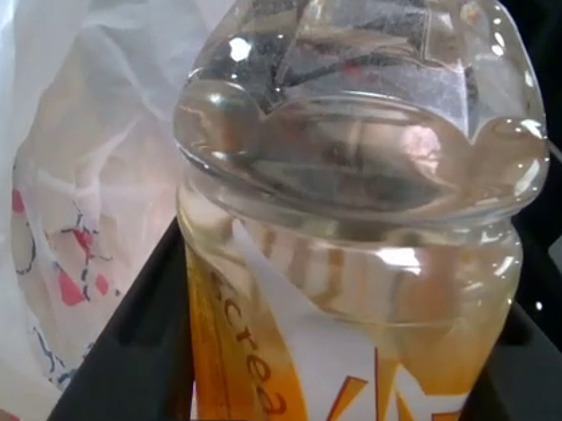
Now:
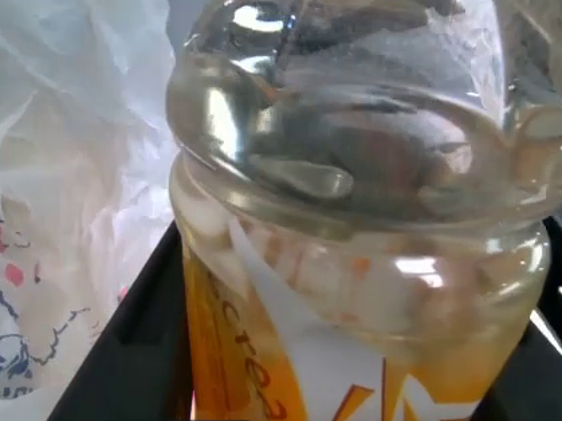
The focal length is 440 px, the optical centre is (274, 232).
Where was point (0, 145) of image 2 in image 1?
[108, 162]
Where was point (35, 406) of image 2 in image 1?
hidden
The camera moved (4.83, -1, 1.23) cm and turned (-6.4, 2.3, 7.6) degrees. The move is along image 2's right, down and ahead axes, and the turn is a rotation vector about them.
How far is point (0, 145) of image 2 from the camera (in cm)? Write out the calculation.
In image 1: (108, 162)
Lens distortion: small
With the camera's turn undone = (108, 162) rotated by (6.4, -2.3, -7.6) degrees = (72, 134)
Shift in x = 72 − 0 = 72 px
Pixels from centre = 72 − 274 = -202 px
Depth = (focal length × move right − pixels from centre × move ahead) / shift = (440 × 4.83 − (-202) × 1.23) / 72 = (2125.2 − (-248.46)) / 72 = 2373.66 / 72 = 33.0 cm
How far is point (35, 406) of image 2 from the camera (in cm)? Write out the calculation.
In image 1: hidden, so can't triangulate
Depth by eye ≈ 18.5 cm
